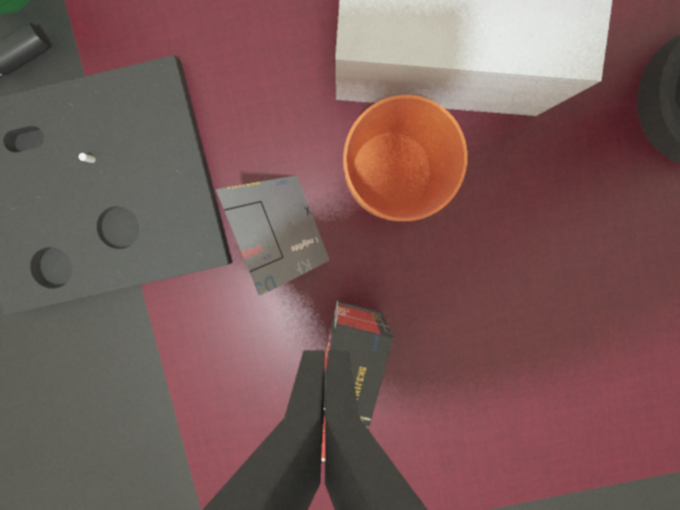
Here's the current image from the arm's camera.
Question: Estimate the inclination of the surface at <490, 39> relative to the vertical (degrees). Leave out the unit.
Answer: 90

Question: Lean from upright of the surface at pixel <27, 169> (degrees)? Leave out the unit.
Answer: 90

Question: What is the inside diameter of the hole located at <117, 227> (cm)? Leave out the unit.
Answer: 2.8

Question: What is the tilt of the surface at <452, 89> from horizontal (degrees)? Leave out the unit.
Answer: 90

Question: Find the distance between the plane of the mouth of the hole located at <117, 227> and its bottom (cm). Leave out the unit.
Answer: 0.5

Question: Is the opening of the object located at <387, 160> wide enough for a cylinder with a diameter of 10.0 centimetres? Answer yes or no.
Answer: No

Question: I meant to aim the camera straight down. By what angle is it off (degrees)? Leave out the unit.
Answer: 5

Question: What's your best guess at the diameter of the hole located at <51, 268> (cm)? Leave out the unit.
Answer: 2.8

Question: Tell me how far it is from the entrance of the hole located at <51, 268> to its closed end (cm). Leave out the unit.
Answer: 0.9

